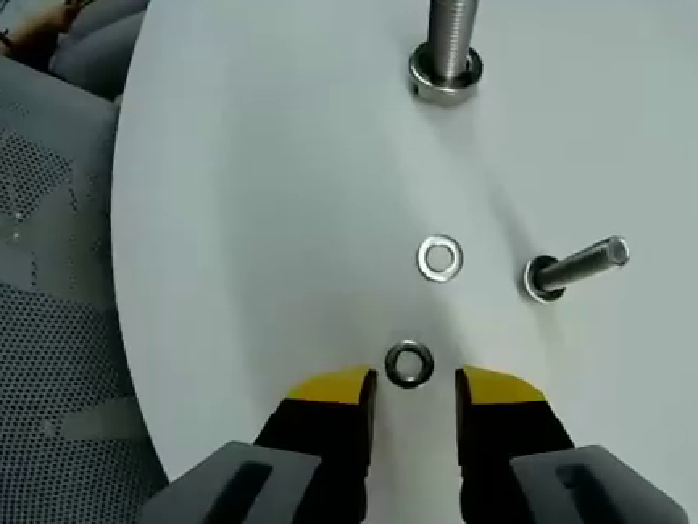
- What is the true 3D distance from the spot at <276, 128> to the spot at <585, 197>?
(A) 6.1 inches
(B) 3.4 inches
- A
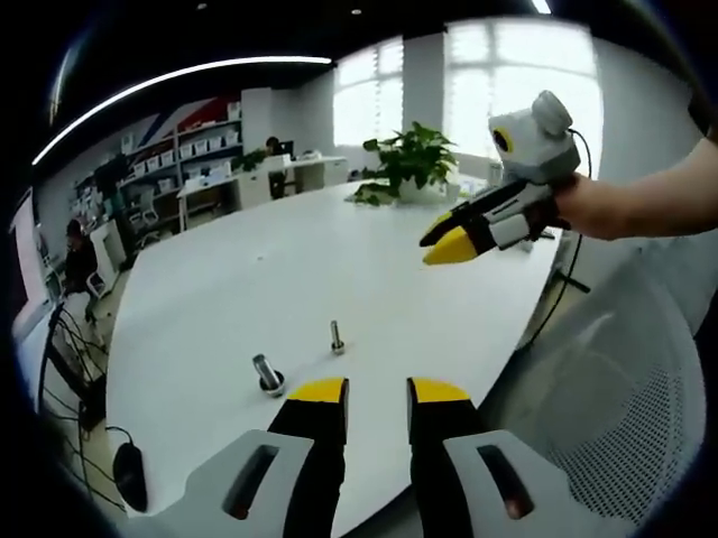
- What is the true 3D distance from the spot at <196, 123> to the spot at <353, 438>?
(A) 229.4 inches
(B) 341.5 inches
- A
